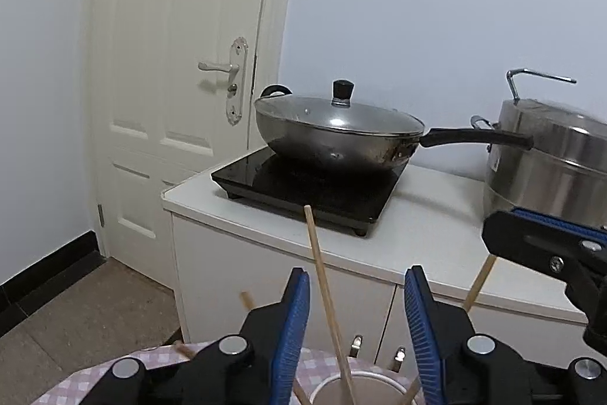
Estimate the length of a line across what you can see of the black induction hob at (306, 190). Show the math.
True size: about 28.3 cm
Edge pixels: (211, 176), (386, 203)
Apparent size = sqrt((386 - 211)^2 + (203 - 176)^2) = 177 px
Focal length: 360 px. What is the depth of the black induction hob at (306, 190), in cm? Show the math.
Depth = focal length * true size / apparent size = 360 * 28.3 / 177 = 57.6 cm
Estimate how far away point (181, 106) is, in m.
1.064
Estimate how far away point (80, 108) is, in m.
1.191
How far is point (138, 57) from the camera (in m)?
1.052
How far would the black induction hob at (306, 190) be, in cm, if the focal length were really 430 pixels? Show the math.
Depth = focal length * true size / apparent size = 430 * 28.3 / 177 = 68.8 cm
